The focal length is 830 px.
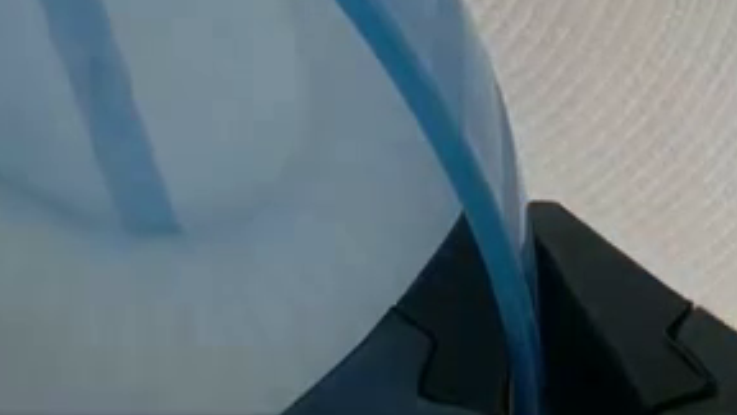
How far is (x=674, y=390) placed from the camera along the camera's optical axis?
0.063 metres

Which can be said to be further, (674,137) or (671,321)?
(674,137)

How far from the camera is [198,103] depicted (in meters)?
0.164

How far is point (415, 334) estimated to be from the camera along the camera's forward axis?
0.073 m

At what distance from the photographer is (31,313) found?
19.4 cm

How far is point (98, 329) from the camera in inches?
7.61

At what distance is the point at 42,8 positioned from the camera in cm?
15.7

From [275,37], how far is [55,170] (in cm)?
6.1

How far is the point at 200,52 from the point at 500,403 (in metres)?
0.111

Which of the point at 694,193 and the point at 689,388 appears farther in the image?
the point at 694,193

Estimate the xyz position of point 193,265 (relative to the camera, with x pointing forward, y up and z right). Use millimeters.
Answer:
(185, -12, -37)

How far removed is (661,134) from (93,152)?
0.152 metres

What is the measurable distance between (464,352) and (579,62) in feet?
0.574

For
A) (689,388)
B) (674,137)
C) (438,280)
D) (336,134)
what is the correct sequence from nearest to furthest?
(689,388), (438,280), (336,134), (674,137)

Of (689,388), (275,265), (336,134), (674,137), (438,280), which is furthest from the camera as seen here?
(674,137)

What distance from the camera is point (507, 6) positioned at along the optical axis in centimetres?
22.4

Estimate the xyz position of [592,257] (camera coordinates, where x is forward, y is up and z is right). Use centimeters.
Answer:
(8.9, -0.5, 2.4)

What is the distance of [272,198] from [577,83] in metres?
0.104

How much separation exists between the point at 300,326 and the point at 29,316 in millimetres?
62

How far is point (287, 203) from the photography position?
171 mm

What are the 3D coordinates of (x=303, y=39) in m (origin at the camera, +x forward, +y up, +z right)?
(0.149, 0.030, -0.012)

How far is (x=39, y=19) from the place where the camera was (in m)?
0.159

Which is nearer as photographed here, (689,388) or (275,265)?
(689,388)
